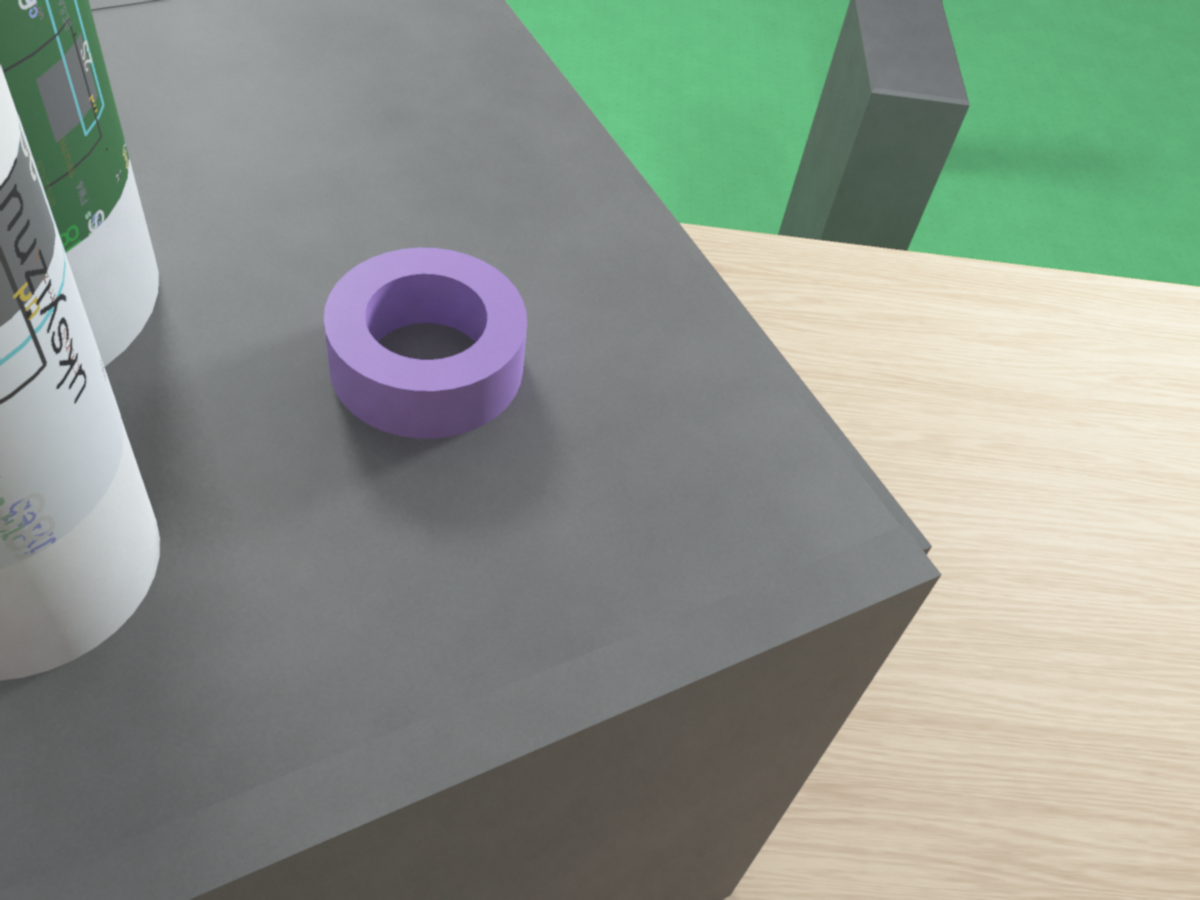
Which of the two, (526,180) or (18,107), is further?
(526,180)

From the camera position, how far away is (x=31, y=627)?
23.0 centimetres

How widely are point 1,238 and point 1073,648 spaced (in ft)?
1.837

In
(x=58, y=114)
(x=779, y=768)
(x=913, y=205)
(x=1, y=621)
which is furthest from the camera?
(x=913, y=205)

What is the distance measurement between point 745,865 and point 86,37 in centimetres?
37.4

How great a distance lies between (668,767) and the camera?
0.987 feet

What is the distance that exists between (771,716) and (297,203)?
20.8cm

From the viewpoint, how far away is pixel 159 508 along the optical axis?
0.272 metres

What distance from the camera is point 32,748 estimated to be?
0.763ft

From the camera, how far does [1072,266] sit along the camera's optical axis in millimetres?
2071

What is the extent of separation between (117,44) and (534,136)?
0.484ft

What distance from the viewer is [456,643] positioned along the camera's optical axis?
0.848ft

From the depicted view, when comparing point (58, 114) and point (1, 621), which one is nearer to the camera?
point (1, 621)

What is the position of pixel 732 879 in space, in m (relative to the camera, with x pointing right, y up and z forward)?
(0.055, -0.178, 0.465)

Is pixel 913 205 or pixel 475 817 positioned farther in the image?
pixel 913 205

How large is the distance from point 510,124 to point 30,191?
0.732 ft

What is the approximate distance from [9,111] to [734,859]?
36.6 centimetres

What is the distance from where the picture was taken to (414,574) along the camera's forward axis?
0.269 meters

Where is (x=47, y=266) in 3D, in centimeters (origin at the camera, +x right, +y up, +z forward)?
(-9.3, 3.1, 18.8)

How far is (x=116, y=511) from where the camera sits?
0.764 feet

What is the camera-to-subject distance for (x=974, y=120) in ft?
7.654

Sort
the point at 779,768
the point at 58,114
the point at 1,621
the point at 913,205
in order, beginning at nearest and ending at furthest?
the point at 1,621 → the point at 58,114 → the point at 779,768 → the point at 913,205

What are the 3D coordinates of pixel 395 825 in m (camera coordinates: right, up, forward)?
(-0.044, -0.080, 0.239)
